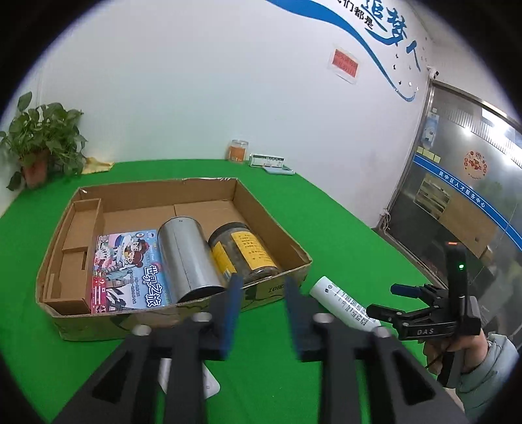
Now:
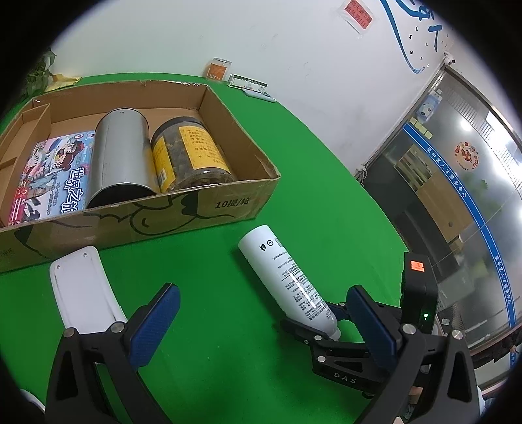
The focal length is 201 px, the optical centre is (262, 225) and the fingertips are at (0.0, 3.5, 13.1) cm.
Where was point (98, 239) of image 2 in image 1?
[183, 321]
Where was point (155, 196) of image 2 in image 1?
[226, 291]
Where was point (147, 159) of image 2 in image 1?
[213, 261]
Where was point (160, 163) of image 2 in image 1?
[223, 263]
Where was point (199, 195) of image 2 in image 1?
[257, 286]
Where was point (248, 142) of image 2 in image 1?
[283, 234]
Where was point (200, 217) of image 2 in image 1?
[257, 300]
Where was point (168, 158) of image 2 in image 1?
[229, 260]
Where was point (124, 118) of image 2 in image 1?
[184, 226]
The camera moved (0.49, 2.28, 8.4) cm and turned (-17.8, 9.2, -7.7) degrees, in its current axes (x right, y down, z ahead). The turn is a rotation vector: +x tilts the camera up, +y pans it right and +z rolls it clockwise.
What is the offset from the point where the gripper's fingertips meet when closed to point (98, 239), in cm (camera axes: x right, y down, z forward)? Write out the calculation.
Match in image 1: (183, 321)
Lens distortion: too large to triangulate
Depth ≈ 14.2 cm
Right of the camera ≈ -15.4 cm
Down from the camera ≈ 1.3 cm
Offset = (right, down, depth) − fingertips = (-15.4, 1.3, 14.2) − (0.0, 3.5, 13.1) = (-15.4, -2.2, 1.1) cm
Would closing now pinch that exact spot? no
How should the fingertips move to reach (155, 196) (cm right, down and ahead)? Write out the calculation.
Match in image 1: (226, 291)
Lens distortion: too large to triangulate
Depth ≈ 14.7 cm
Right of the camera ≈ -8.8 cm
Down from the camera ≈ -2.4 cm
Offset = (right, down, depth) − fingertips = (-8.8, -2.4, 14.7) − (0.0, 3.5, 13.1) = (-8.8, -5.9, 1.6) cm
Would closing now pinch that exact spot? no
